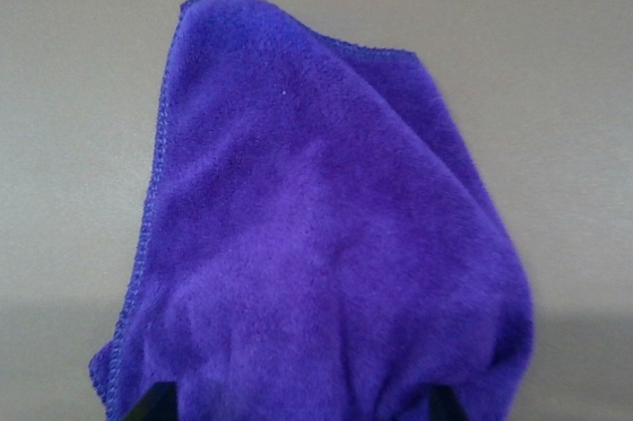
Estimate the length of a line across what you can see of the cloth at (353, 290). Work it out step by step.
True span ≈ 15.9 cm
Edges: (140, 236), (533, 336)
Span in pixels = √((533 - 140)² + (336 - 236)²) = 406 px
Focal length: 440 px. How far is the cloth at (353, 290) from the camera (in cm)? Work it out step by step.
Depth = focal length · true span / span in pixels = 440 · 15.9 / 406 = 17.2 cm
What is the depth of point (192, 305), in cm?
16.8
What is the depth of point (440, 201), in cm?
16.1
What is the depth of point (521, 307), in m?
0.154
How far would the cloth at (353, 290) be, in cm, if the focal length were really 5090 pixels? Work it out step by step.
Depth = focal length · true span / span in pixels = 5090 · 15.9 / 406 = 199.3 cm
